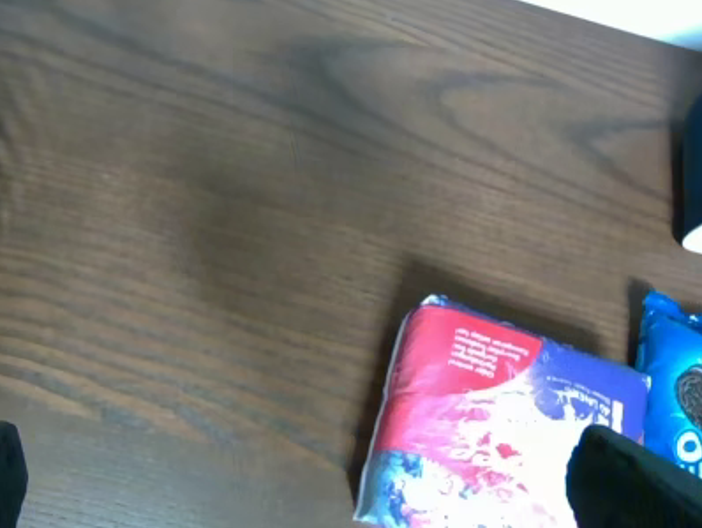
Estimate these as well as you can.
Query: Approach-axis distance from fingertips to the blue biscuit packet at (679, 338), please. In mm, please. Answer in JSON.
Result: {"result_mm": 211}
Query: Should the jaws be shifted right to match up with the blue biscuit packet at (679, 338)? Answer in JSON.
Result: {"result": true}
